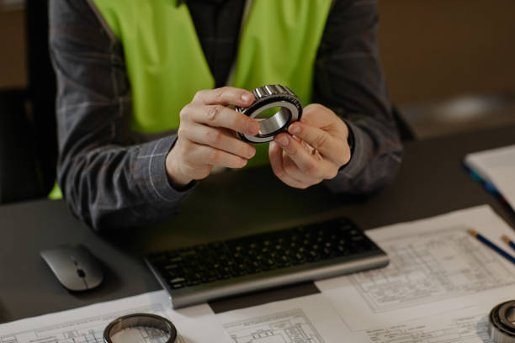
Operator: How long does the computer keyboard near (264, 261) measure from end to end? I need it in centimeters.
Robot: 26.2 cm
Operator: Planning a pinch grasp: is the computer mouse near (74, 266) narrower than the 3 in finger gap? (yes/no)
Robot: yes
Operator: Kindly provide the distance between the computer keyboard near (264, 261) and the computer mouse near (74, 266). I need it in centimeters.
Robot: 22.3 cm
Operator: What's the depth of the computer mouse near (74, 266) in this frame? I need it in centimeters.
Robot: 138.0 cm
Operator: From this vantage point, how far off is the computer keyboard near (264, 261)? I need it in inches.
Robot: 54.9 in
